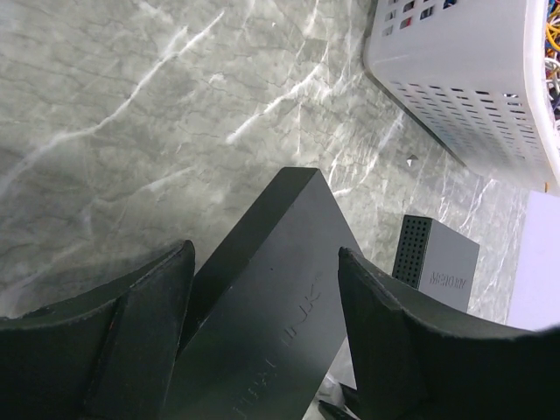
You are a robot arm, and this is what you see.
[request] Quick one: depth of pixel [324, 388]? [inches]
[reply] About 8.5 in.
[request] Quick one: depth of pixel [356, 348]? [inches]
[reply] About 4.5 in.
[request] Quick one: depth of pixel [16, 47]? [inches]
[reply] About 4.1 in.
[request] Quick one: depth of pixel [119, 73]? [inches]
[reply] About 4.9 in.
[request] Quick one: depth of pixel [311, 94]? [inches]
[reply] About 7.9 in.
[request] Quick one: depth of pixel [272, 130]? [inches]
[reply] About 7.1 in.
